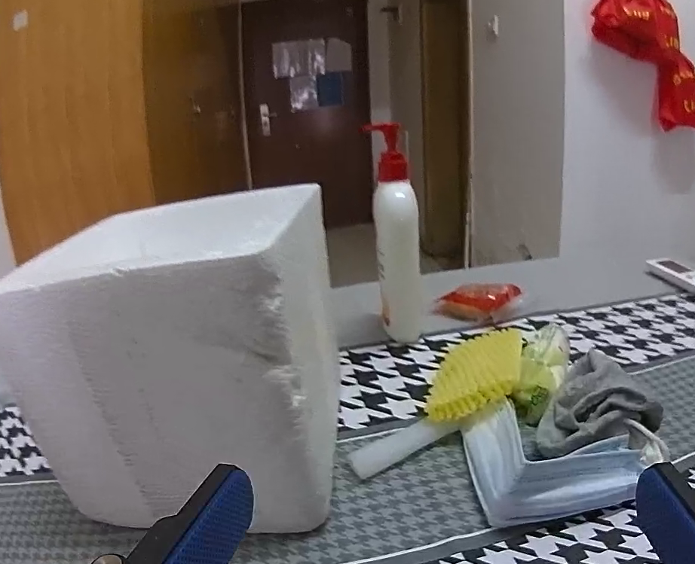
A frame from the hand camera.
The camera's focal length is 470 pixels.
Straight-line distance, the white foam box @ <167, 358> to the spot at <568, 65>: 4.7 ft.
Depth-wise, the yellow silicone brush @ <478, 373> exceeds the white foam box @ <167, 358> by 0.3 ft.
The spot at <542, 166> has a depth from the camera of 4.8 ft.
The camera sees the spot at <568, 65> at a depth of 4.0 ft.
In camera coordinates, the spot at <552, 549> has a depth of 0.6 ft.
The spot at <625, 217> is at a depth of 4.6 ft.
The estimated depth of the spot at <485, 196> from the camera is 6.5 ft.
